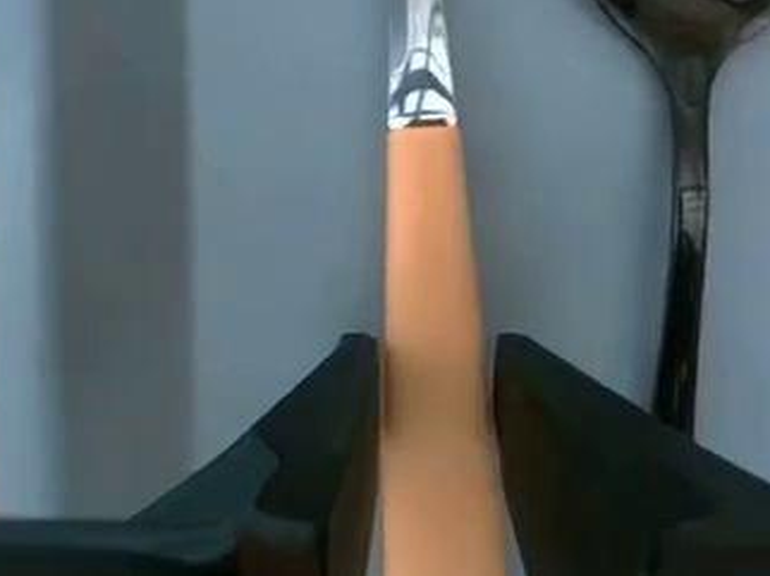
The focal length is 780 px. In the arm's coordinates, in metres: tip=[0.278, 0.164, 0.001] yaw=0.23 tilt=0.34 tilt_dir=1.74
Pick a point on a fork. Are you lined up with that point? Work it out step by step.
Fork: at (422, 235)
Going straight down, the gripper lands at: (430, 377)
Offset right in the image: about -0.001 m
Offset up in the image: about 0.020 m
Image right, in the arm's axes = (cos(yaw), sin(yaw)) = (cos(0.23), sin(0.23)) = (0.974, 0.228)
Image up, in the arm's axes = (-sin(yaw), cos(yaw)) = (-0.228, 0.974)
Move = offset right * image right + offset up * image up = -0.001 * (0.974, 0.228) + 0.020 * (-0.228, 0.974) = (-0.006, 0.019) m
Target = tip + move = (0.278, 0.164) + (-0.006, 0.019) = (0.272, 0.183) m
Distance to move = sqrt((-0.006)^2 + 0.019^2) = 0.01992 m
Lined up (within 0.02 m)? 0.01992 < 0.02, so yes
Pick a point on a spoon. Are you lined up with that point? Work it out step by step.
Spoon: at (699, 68)
Going straight down, the gripper lands at: (430, 377)
Offset right in the image: about 0.039 m
Offset up in the image: about 0.043 m
Image right, in the arm's axes = (cos(yaw), sin(yaw)) = (cos(0.23), sin(0.23)) = (0.974, 0.228)
Image up, in the arm's axes = (-sin(yaw), cos(yaw)) = (-0.228, 0.974)
Move = offset right * image right + offset up * image up = 0.039 * (0.974, 0.228) + 0.043 * (-0.228, 0.974) = (0.028, 0.051) m
Target = tip + move = (0.278, 0.164) + (0.028, 0.051) = (0.306, 0.215) m
Distance to move = sqrt(0.028^2 + 0.051^2) = 0.058 m
Lined up (within 0.02 m)? 0.058 >= 0.02, so no
